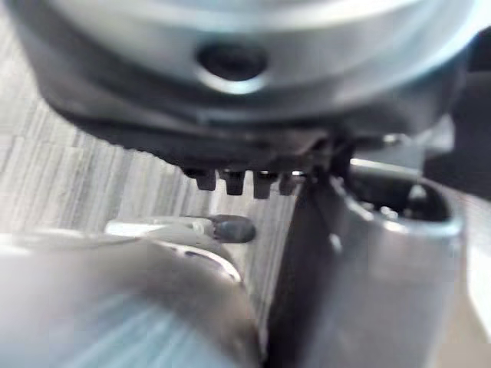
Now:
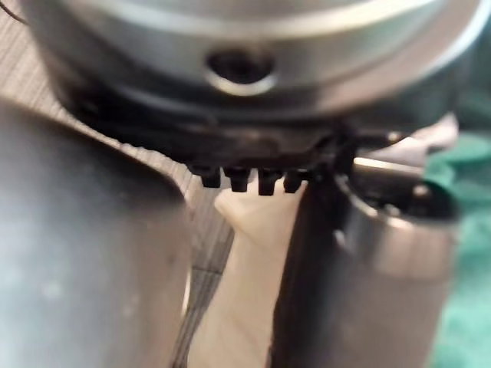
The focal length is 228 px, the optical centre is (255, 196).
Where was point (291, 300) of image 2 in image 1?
on the gripper
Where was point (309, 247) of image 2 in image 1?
on the gripper
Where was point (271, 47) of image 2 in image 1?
moved
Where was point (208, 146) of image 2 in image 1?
on the gripper
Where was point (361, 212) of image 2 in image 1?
moved
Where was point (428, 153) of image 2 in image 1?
on the gripper
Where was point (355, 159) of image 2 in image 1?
moved
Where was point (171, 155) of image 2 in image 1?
on the gripper
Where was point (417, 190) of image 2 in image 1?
on the gripper
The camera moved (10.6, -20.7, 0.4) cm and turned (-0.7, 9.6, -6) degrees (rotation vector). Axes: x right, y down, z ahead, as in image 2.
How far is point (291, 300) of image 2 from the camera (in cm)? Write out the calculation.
Match in image 1: it moves with the camera, so can't triangulate
Estimated depth ~ 7.2 cm
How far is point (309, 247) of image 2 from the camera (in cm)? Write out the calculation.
Match in image 1: it moves with the camera, so can't triangulate
Estimated depth ~ 6.5 cm
